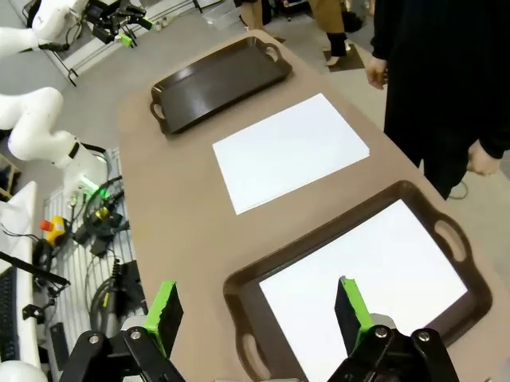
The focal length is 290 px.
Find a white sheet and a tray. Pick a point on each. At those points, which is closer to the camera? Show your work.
White sheet: pixel (305, 142), depth ≈ 61.3 cm
Tray: pixel (249, 65), depth ≈ 80.9 cm
Comparison: 61.3 < 80.9
Closer to the camera: white sheet
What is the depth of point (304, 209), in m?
0.536
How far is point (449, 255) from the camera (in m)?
0.413
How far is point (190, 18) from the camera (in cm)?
342.6
